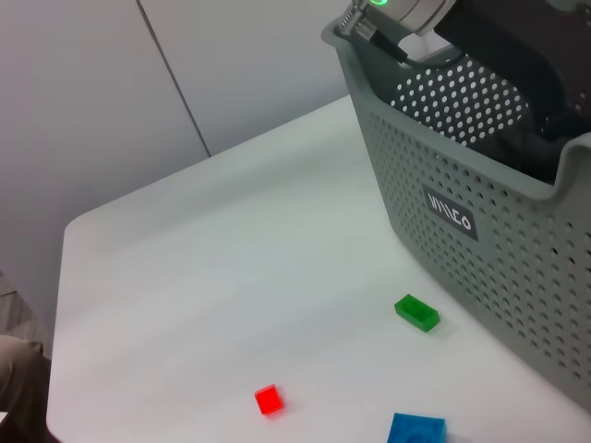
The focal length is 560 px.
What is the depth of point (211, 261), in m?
0.570
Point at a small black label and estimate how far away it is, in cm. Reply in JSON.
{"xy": [440, 205], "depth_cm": 35.0}
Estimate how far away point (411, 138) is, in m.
0.335
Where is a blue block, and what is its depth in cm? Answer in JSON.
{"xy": [409, 428], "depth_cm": 33.0}
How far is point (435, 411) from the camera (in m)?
0.348
